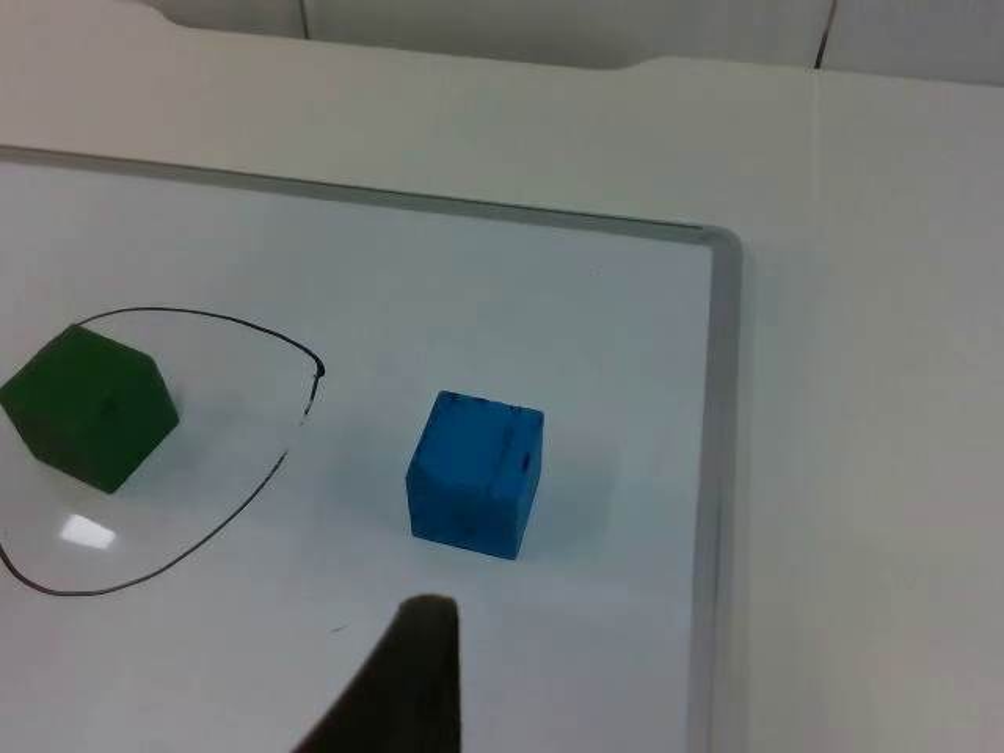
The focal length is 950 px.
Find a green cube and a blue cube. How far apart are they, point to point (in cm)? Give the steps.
Green cube: pixel (93, 405), depth ≈ 41.8 cm
Blue cube: pixel (474, 476), depth ≈ 39.2 cm
Difference in the image plane ≈ 16.8 cm
Depth difference = 41.8 - 39.2 = 2.6 cm
Distance = √(difference in the image plane² + depth difference²) = √(16.8² + 2.6²) = 17.0 cm
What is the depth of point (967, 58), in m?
0.686
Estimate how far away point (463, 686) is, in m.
0.386
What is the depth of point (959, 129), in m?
0.630
